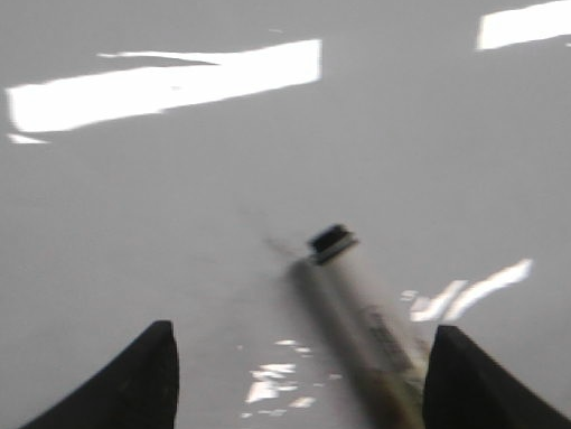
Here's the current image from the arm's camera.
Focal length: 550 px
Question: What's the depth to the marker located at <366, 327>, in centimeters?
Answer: 19.0 centimeters.

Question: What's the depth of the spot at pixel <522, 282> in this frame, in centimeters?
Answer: 22.1 centimeters.

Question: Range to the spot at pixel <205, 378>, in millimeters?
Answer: 172 millimeters.

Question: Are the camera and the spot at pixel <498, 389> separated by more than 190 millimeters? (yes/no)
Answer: No.

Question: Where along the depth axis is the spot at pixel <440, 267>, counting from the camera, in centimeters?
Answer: 20.9 centimeters.

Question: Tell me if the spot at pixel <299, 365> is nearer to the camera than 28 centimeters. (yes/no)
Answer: Yes.

